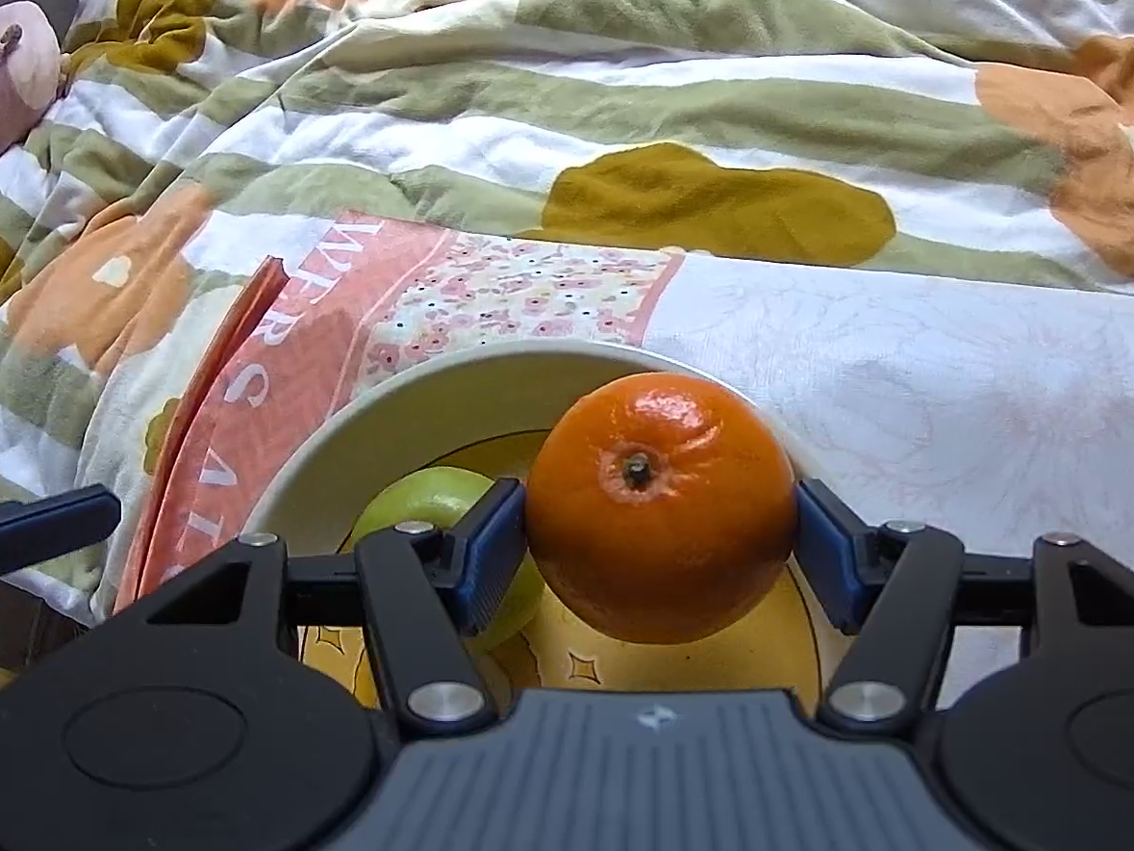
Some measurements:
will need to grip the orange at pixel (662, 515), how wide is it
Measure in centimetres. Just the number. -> 4.8
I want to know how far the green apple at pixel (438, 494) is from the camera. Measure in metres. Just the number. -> 0.158
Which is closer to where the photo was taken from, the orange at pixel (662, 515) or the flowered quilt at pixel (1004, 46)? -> orange
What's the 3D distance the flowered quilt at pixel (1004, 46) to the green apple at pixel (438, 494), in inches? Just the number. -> 23.4
